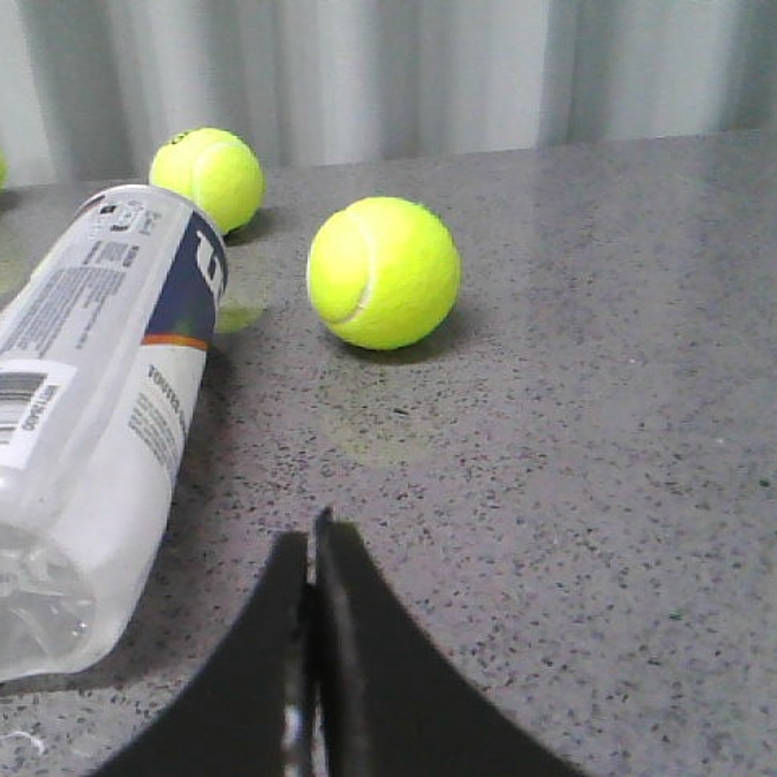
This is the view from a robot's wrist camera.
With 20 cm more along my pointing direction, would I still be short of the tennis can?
No.
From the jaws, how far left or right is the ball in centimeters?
right by 2.8
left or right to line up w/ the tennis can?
left
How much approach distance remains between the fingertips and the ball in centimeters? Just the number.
21.8
